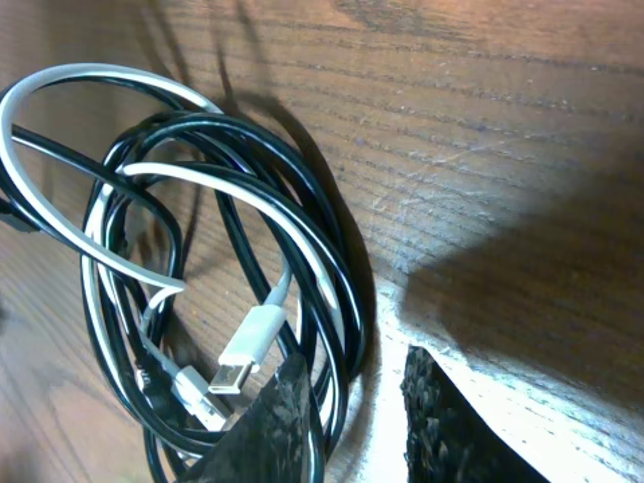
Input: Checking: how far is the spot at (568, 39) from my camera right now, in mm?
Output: Roughly 81 mm from the viewpoint.
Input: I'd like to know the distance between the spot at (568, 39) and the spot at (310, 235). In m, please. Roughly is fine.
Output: Straight line: 0.07 m.
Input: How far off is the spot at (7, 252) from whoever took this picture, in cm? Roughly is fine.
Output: Around 27 cm.
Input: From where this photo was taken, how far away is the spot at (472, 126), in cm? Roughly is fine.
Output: It's about 9 cm away.
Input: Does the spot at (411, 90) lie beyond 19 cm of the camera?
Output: No.
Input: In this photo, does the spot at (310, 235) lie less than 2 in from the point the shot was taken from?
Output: No.
